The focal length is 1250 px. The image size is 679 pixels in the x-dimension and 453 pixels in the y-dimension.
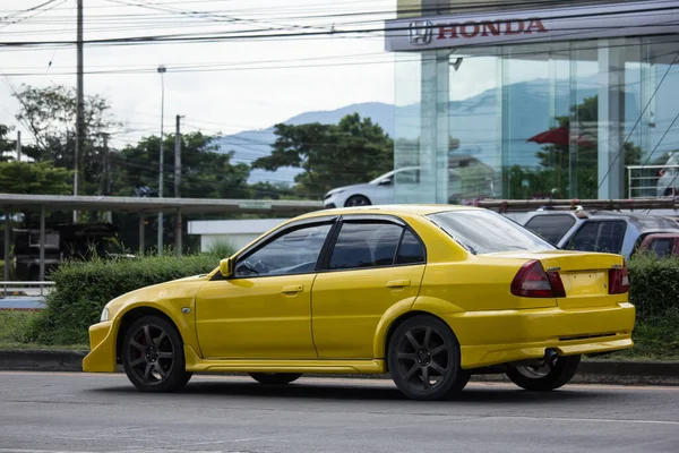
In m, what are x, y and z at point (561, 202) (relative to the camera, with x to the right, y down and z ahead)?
(3.60, -0.39, 20.16)

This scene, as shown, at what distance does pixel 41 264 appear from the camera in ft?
141

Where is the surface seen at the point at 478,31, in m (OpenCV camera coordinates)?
(4.10, -5.77, 36.78)

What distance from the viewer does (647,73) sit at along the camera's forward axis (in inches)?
1378

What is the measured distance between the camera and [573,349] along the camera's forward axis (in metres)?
9.34

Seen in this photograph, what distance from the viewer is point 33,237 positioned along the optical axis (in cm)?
4822

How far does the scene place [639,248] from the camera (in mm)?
14703

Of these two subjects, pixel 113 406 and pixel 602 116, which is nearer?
pixel 113 406

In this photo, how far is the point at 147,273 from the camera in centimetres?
1562

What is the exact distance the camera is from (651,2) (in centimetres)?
3388

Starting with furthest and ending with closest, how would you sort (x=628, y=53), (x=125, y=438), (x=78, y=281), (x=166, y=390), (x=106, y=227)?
(x=106, y=227), (x=628, y=53), (x=78, y=281), (x=166, y=390), (x=125, y=438)

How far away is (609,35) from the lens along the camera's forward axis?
3503 centimetres

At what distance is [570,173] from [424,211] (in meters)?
26.8

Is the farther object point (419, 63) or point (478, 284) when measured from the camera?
point (419, 63)

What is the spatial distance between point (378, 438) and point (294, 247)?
3278 millimetres

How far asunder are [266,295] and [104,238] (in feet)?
128

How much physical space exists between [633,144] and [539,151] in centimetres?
282

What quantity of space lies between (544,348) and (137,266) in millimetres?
7830

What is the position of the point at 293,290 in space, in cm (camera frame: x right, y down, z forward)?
(-38, 53, 1030)

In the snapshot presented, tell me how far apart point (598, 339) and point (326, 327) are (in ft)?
7.06

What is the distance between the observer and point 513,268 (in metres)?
9.23

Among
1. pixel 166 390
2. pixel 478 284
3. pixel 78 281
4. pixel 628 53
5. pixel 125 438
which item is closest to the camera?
pixel 125 438
